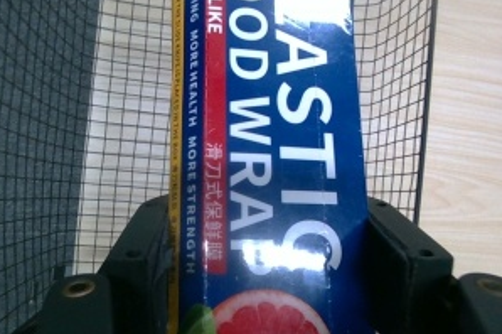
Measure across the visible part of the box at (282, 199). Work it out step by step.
True span ≈ 4.7 cm
Edge pixels: (170, 199), (364, 199)
Span in the image = 364 − 170 = 194 px
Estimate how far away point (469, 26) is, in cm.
37.7
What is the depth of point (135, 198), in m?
0.347
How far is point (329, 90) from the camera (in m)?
0.094
